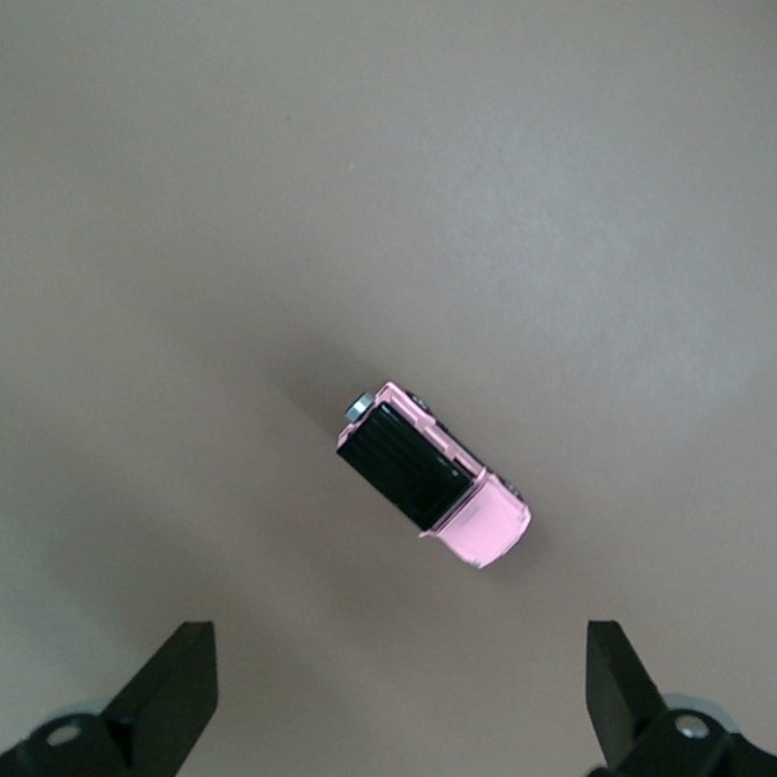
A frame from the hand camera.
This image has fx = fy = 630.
Is the gripper going to be short of the toy near (434, 473) even after moving 30 cm in the direction it points? Write 1 for yes and 0 for no.
0
